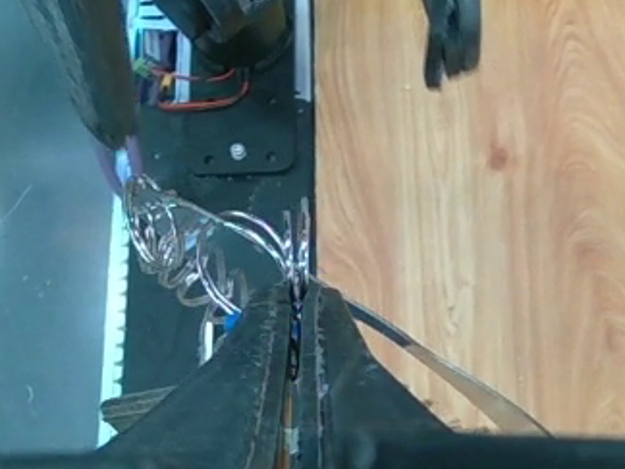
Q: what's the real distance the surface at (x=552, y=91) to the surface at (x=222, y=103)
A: 8.4 inches
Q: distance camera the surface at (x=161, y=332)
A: 20.0 inches
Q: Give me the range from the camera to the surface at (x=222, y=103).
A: 21.2 inches
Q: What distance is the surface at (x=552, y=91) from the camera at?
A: 20.8 inches
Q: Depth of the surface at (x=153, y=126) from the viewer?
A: 21.4 inches
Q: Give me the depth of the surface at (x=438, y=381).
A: 19.3 inches
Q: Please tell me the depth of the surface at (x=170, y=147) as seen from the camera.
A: 21.2 inches
